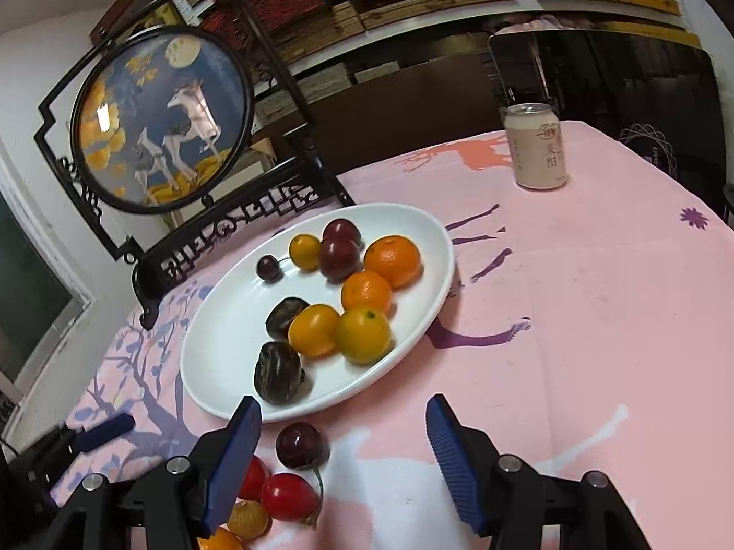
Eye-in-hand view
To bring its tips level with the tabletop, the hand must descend 5.8 cm.
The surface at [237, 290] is 2.1 cm above the tabletop.
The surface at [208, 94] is 24.6 cm above the tabletop.
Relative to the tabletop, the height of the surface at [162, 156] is 20.5 cm.
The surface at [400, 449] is 0.0 cm above the tabletop.
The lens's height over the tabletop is 16.2 cm.
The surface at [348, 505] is 0.0 cm above the tabletop.
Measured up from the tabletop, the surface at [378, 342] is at 2.7 cm.
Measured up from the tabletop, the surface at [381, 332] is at 2.9 cm.
